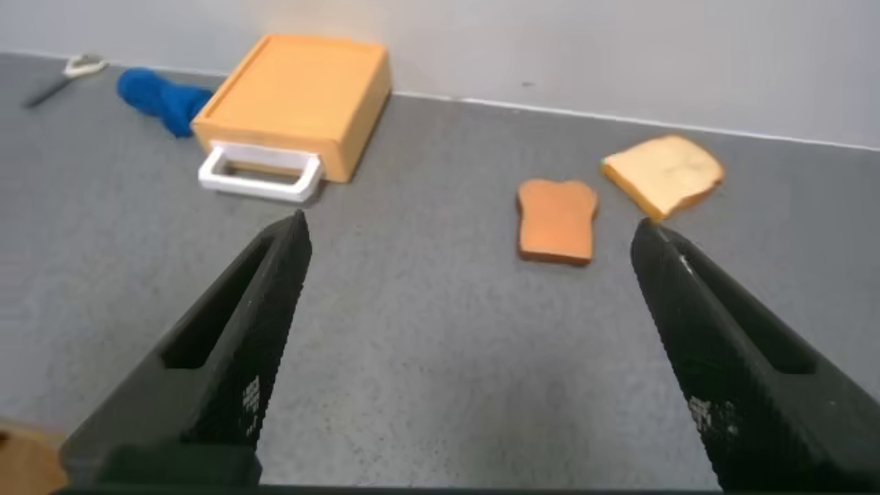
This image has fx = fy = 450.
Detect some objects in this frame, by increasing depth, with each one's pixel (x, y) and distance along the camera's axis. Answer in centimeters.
1. bread slice: [556, 217]; 51.9 cm
2. bread slice: [666, 175]; 55.7 cm
3. orange wooden box: [321, 96]; 58.0 cm
4. blue cloth: [175, 105]; 62.5 cm

